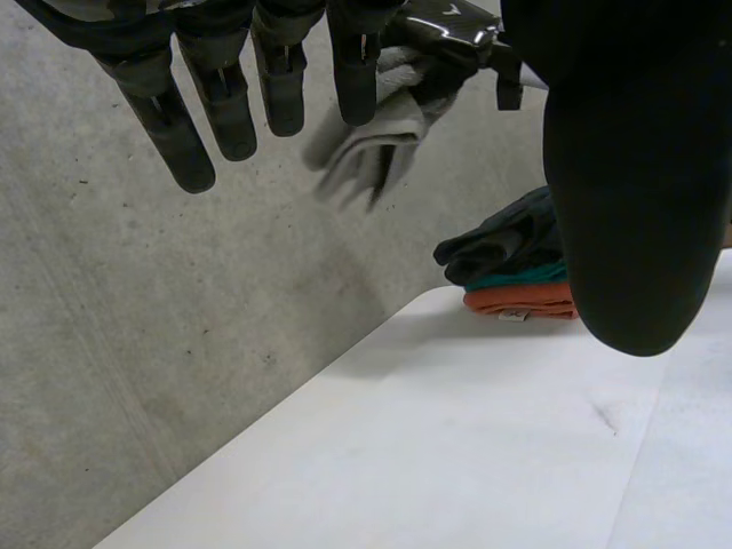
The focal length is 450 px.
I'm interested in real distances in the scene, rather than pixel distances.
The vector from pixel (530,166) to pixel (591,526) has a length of 137 centimetres.
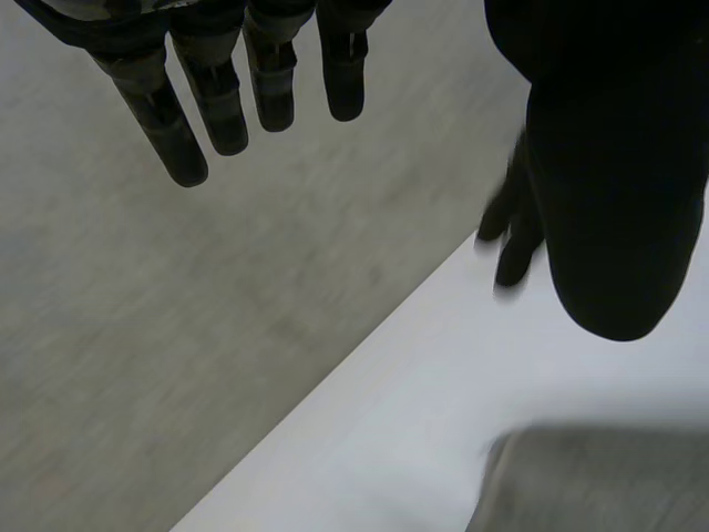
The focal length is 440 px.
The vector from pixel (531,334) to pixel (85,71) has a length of 65 centimetres.
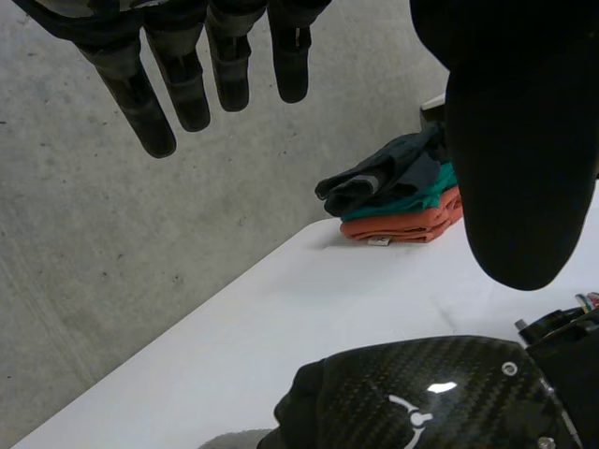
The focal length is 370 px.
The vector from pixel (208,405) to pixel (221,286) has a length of 39 centimetres.
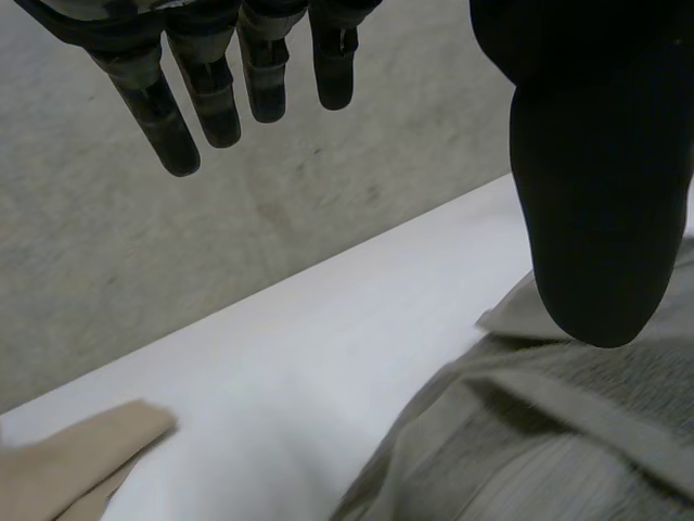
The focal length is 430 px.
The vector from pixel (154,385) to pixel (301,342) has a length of 17 centimetres.
